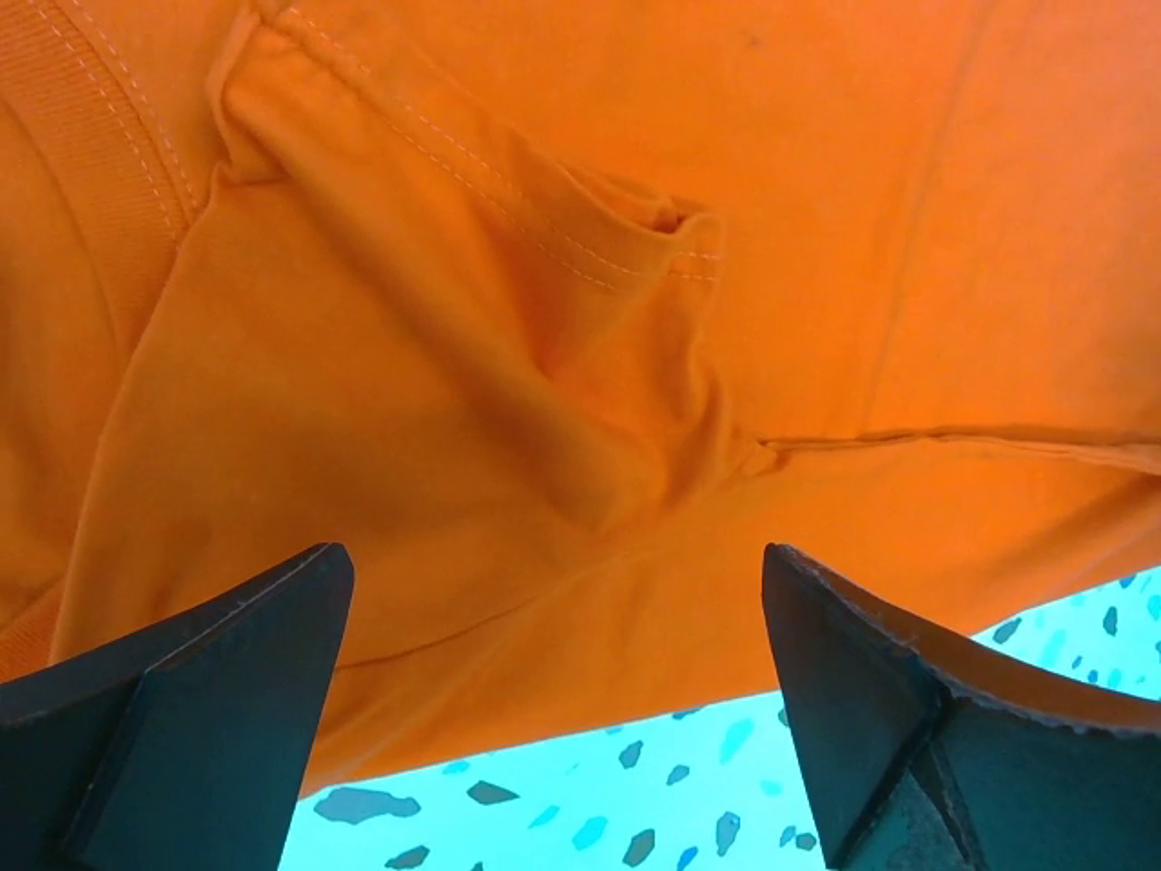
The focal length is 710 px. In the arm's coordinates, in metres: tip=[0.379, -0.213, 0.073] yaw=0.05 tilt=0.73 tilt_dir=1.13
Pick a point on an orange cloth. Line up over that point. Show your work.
Orange cloth: pixel (316, 303)
Where the gripper would land: (484, 490)
Error right in the picture ≈ -0.040 m
Error up in the picture ≈ 0.051 m
Picture right, in the arm's axes = (cos(yaw), sin(yaw)) = (cos(0.05), sin(0.05)) = (0.999, 0.050)
Picture up, in the arm's axes = (-sin(yaw), cos(yaw)) = (-0.050, 0.999)
Move = error right × picture right + error up × picture up = -0.040 × (0.999, 0.050) + 0.051 × (-0.050, 0.999) = (-0.043, 0.049) m
Target = tip + move = (0.379, -0.213) + (-0.043, 0.049) = (0.336, -0.164) m
Distance to move = √((-0.043)² + 0.049²) = 0.065 m
Lined up before the move (within 0.02 m)? 0.065 ≥ 0.02, so no
